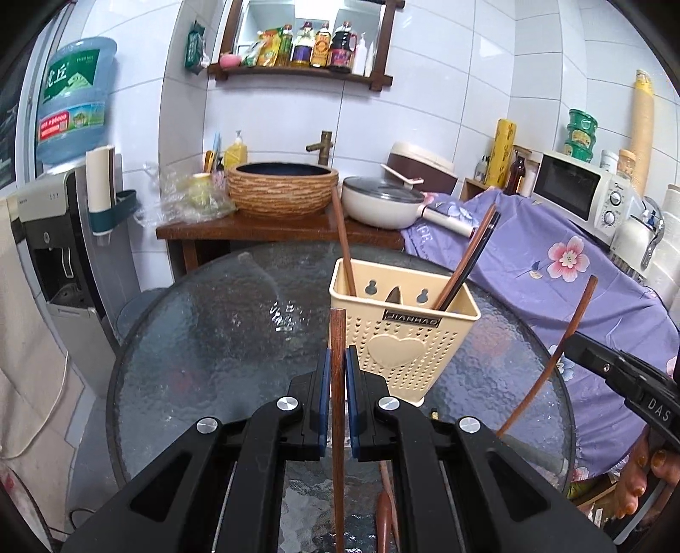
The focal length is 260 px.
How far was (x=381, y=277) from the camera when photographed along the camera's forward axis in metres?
0.282

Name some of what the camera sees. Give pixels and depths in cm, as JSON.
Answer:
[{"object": "wooden handle", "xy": [344, 246], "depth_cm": 26.7}, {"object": "brown wooden chopstick", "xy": [338, 425], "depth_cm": 11.4}]

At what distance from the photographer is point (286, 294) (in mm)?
479

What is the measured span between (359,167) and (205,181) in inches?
26.42

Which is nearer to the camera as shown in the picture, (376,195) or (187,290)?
(187,290)

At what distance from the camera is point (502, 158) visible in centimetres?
93.8

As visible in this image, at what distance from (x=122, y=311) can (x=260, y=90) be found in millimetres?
1018

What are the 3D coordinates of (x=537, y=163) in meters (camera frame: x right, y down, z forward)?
(0.857, -0.529, 0.791)

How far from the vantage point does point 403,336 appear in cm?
23.6

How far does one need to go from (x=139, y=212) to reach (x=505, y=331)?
103.1 centimetres

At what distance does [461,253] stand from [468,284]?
213 mm

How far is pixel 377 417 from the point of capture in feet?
0.245

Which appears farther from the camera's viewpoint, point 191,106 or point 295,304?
point 191,106

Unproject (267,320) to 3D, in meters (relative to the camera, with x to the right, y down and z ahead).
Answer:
(-0.117, 0.056, 0.409)

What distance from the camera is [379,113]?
3.168ft

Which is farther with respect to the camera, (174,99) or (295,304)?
(174,99)

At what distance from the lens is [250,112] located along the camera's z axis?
887 mm

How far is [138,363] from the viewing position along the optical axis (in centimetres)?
28.1
